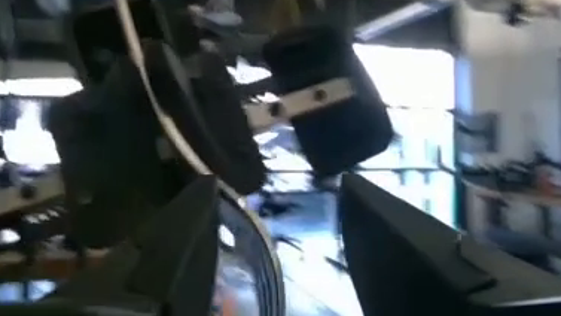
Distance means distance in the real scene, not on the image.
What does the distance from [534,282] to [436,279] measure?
0.039 feet

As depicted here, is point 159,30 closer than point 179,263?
No

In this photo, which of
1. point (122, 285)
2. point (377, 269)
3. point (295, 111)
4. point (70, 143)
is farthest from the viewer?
point (295, 111)

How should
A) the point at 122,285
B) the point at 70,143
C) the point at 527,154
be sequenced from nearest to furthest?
the point at 122,285
the point at 70,143
the point at 527,154

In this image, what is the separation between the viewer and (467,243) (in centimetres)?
7.7

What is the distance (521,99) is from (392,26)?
135.8cm

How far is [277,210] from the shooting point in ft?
15.665

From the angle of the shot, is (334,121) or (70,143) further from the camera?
(334,121)

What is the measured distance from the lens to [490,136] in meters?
4.259

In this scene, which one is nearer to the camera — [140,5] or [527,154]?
[140,5]

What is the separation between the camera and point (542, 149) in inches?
167.23

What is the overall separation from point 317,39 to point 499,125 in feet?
14.864

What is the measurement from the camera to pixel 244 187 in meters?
0.175

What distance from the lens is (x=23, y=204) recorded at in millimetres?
170

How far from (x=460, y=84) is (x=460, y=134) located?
0.652 meters

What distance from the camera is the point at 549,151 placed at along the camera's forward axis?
4.231 metres

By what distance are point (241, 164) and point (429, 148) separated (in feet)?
15.809

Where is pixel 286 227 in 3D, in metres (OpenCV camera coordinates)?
(0.046, 0.658, 4.786)

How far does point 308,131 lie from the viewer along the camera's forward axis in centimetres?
20.7

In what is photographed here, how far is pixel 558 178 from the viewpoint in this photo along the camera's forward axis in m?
3.701

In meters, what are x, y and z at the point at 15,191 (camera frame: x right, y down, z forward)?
(-0.098, 0.012, 0.173)

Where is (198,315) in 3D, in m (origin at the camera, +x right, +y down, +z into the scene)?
(-0.013, 0.025, 0.080)

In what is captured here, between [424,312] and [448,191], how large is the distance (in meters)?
4.878
